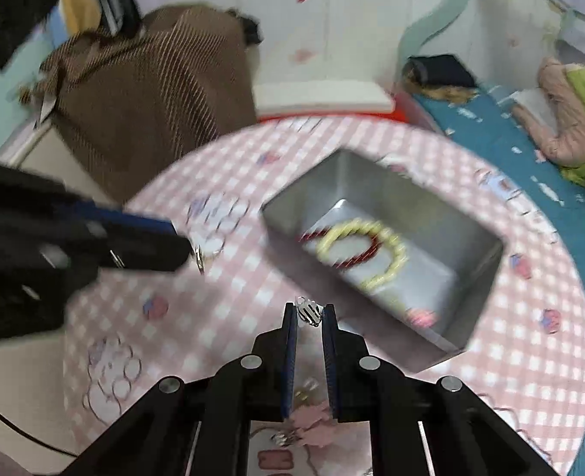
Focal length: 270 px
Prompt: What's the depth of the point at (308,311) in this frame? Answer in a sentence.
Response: The point at (308,311) is at a depth of 13.2 cm.

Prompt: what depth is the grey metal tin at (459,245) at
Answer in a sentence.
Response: The distance from the camera to the grey metal tin at (459,245) is 17.0 cm.

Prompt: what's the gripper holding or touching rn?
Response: a small shiny silver piece, at the fingertips

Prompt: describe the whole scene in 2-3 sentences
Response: A grey rectangular container with yellow and red curved items inside sits on a surface covered by a pink and white checked cloth with a floral pattern. Black gripper fingers reach in from the bottom, a large dark blurry object comes in from the left, and some small shiny and pink pieces lie on the cloth near the bottom. Brown patterned fabric and a teal cloth with a dark item on it are visible in the background.

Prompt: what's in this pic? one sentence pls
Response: A wrist or gripper camera view of dark gripper fingers over a pink and white patterned cloth, with a grey open-topped container holding a few small colourful items.

